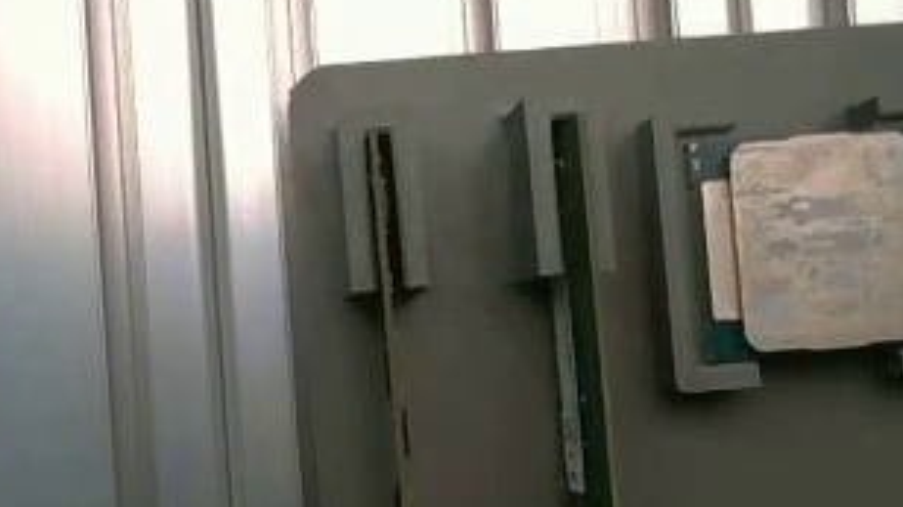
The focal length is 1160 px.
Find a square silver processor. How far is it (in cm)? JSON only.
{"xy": [834, 206], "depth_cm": 23.3}
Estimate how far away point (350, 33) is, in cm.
25.3
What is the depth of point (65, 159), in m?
0.251
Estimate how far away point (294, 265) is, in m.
0.249
